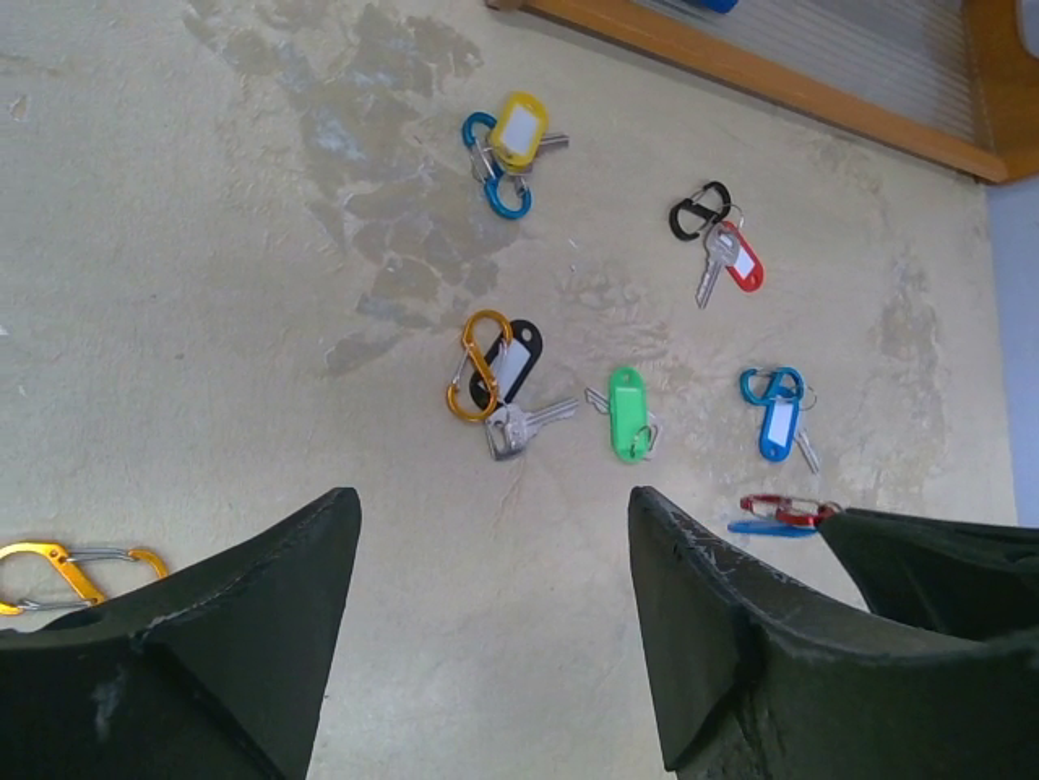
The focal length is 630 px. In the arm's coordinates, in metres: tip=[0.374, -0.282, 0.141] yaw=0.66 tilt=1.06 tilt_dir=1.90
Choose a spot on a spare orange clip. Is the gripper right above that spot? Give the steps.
Spare orange clip: at (73, 572)
Where the gripper would land: (349, 495)
Offset right in the image ≈ -0.089 m
Offset up in the image ≈ -0.025 m
Image right, in the arm's axes = (cos(yaw), sin(yaw)) = (cos(0.66), sin(0.66)) = (0.790, 0.613)
Image up, in the arm's axes = (-sin(yaw), cos(yaw)) = (-0.613, 0.790)
Move = offset right * image right + offset up * image up = -0.089 * (0.790, 0.613) + (-0.025) * (-0.613, 0.790) = (-0.055, -0.074) m
New position = tip + move = (0.374, -0.282) + (-0.055, -0.074) = (0.319, -0.356) m
Length of the move = sqrt((-0.055)^2 + (-0.074)^2) = 0.092 m
Lined up (within 0.02 m)? 0.092 >= 0.02, so no
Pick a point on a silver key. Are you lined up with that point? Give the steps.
Silver key: at (517, 426)
Where the gripper would land: (349, 495)
Offset right in the image ≈ 0.075 m
Offset up in the image ≈ 0.032 m
Image right, in the arm's axes = (cos(yaw), sin(yaw)) = (cos(0.66), sin(0.66)) = (0.790, 0.613)
Image up, in the arm's axes = (-sin(yaw), cos(yaw)) = (-0.613, 0.790)
Move = offset right * image right + offset up * image up = 0.075 * (0.790, 0.613) + 0.032 * (-0.613, 0.790) = (0.040, 0.071) m
New position = tip + move = (0.374, -0.282) + (0.040, 0.071) = (0.414, -0.211) m
Length of the move = sqrt(0.040^2 + 0.071^2) = 0.081 m
Lined up (within 0.02 m)? 0.081 >= 0.02, so no
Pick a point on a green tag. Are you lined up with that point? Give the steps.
Green tag: at (627, 413)
Where the gripper would land: (349, 495)
Offset right in the image ≈ 0.138 m
Offset up in the image ≈ 0.041 m
Image right, in the arm's axes = (cos(yaw), sin(yaw)) = (cos(0.66), sin(0.66)) = (0.790, 0.613)
Image up, in the arm's axes = (-sin(yaw), cos(yaw)) = (-0.613, 0.790)
Move = offset right * image right + offset up * image up = 0.138 * (0.790, 0.613) + 0.041 * (-0.613, 0.790) = (0.084, 0.117) m
New position = tip + move = (0.374, -0.282) + (0.084, 0.117) = (0.458, -0.165) m
Length of the move = sqrt(0.084^2 + 0.117^2) = 0.144 m
Lined up (within 0.02 m)? 0.144 >= 0.02, so no
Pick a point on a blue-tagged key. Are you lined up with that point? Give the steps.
Blue-tagged key: at (780, 426)
Where the gripper would land: (349, 495)
Offset right in the image ≈ 0.256 m
Offset up in the image ≈ 0.040 m
Image right, in the arm's axes = (cos(yaw), sin(yaw)) = (cos(0.66), sin(0.66)) = (0.790, 0.613)
Image up, in the arm's axes = (-sin(yaw), cos(yaw)) = (-0.613, 0.790)
Move = offset right * image right + offset up * image up = 0.256 * (0.790, 0.613) + 0.040 * (-0.613, 0.790) = (0.178, 0.189) m
New position = tip + move = (0.374, -0.282) + (0.178, 0.189) = (0.552, -0.093) m
Length of the move = sqrt(0.178^2 + 0.189^2) = 0.260 m
Lined up (within 0.02 m)? 0.260 >= 0.02, so no
